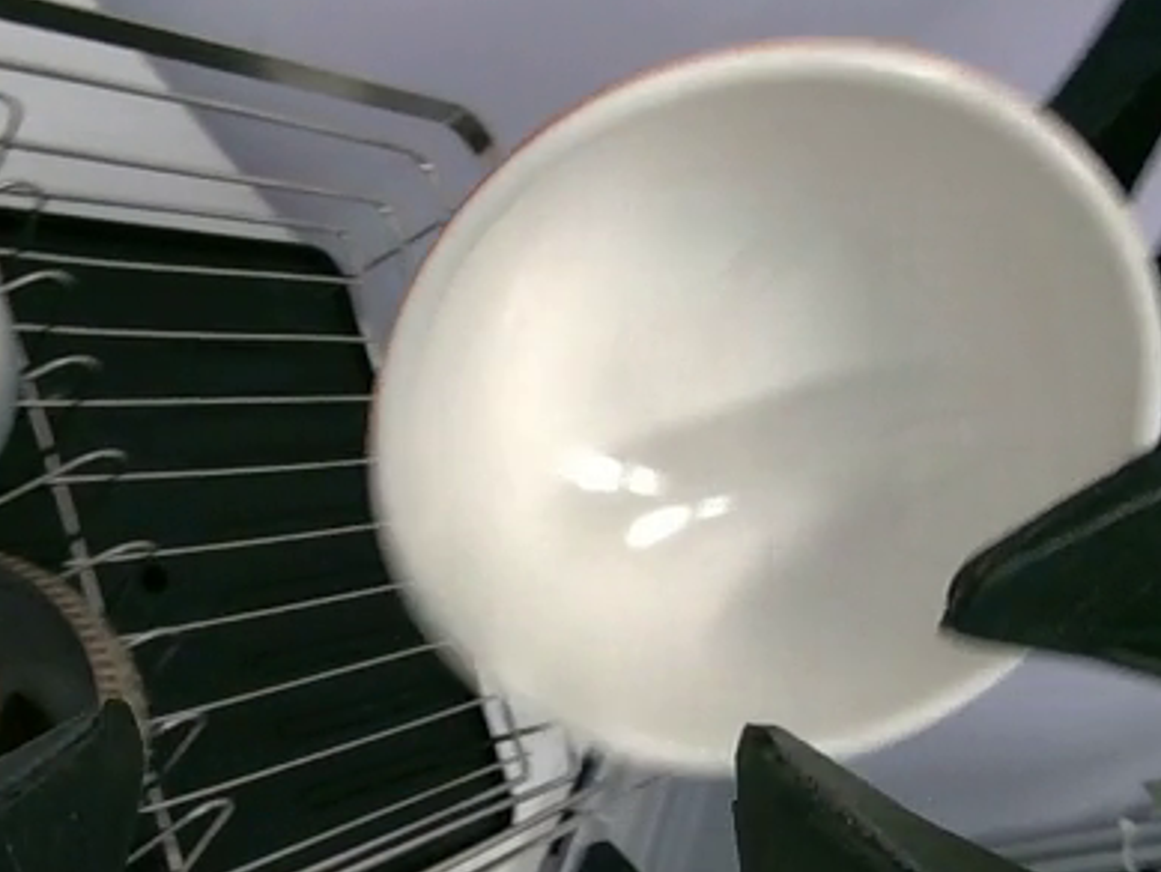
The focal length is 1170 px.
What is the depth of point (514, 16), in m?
0.552
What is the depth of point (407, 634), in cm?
52.1
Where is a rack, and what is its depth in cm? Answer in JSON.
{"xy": [204, 306], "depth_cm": 49.8}
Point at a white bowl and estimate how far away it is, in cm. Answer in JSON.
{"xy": [801, 315], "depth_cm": 18.4}
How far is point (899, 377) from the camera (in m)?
0.187
